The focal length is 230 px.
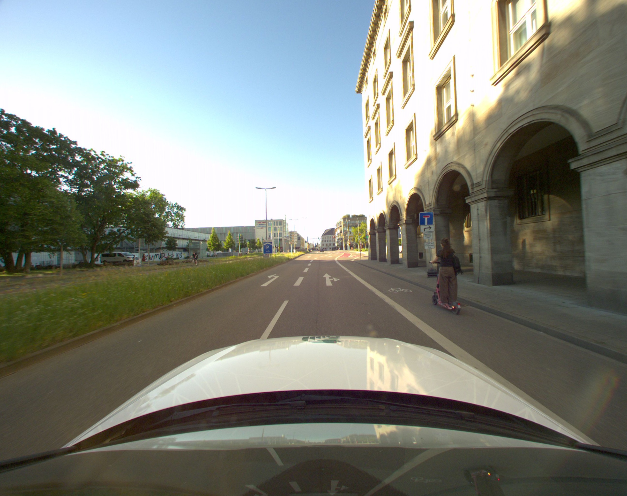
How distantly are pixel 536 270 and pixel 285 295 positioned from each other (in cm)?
1052

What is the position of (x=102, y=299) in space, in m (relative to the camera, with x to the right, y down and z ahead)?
(-4.81, 1.17, 5.25)

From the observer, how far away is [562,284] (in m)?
7.05

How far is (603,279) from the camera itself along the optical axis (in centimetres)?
469

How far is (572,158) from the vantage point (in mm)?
5051

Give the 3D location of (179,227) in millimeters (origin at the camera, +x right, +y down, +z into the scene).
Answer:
(-47153, -6587, 79665)

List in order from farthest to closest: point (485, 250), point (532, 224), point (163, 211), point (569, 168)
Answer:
point (163, 211) > point (532, 224) > point (485, 250) > point (569, 168)

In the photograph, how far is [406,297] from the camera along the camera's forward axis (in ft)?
23.8

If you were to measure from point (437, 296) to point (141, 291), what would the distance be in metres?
7.47

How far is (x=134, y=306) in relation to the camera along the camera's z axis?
5.31 meters

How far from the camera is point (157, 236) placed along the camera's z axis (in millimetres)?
28809

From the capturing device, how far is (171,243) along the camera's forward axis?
2319 inches

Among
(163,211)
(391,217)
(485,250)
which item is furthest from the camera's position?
(163,211)

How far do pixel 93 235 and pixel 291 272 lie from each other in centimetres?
3057

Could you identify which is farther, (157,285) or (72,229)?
(72,229)

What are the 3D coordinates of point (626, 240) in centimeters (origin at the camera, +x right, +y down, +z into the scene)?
(568, -10, 432)

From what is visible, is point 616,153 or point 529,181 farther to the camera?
point 529,181

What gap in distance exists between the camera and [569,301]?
17.7ft

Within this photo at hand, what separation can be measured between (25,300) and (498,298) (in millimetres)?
10462

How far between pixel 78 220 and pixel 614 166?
31.1 meters

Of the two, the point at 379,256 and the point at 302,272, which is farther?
the point at 379,256

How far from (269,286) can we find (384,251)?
596 inches

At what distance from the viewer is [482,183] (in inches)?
313
